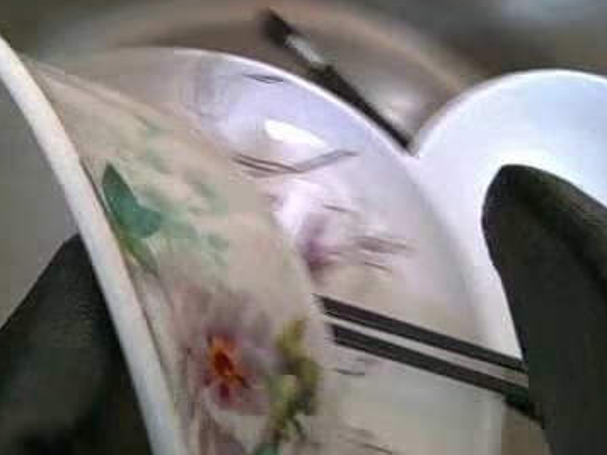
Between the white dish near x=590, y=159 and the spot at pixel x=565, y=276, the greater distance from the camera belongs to the white dish near x=590, y=159.
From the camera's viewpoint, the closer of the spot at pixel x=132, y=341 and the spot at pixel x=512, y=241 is the spot at pixel x=132, y=341.
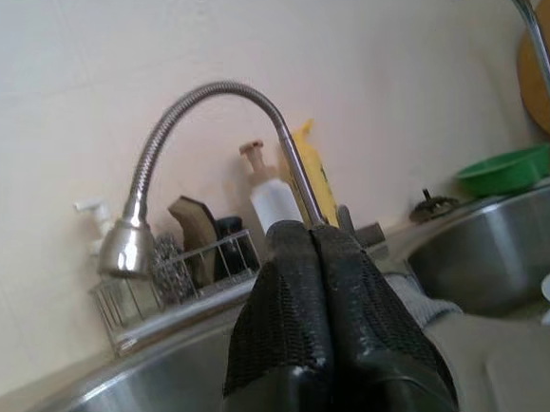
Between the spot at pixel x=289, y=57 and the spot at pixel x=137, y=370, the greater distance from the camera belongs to the spot at pixel x=289, y=57.
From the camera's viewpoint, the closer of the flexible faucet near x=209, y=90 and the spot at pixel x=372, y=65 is the flexible faucet near x=209, y=90.
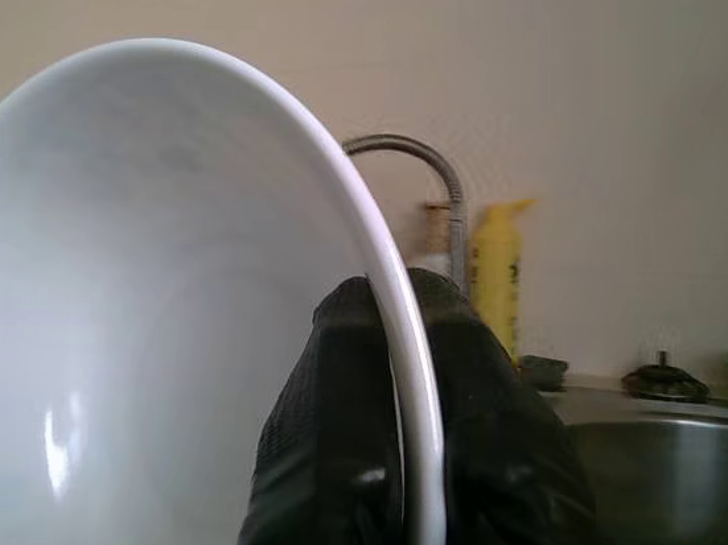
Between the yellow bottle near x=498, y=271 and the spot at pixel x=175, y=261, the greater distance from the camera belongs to the yellow bottle near x=498, y=271.
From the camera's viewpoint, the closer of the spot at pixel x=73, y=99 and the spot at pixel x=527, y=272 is the spot at pixel x=73, y=99.
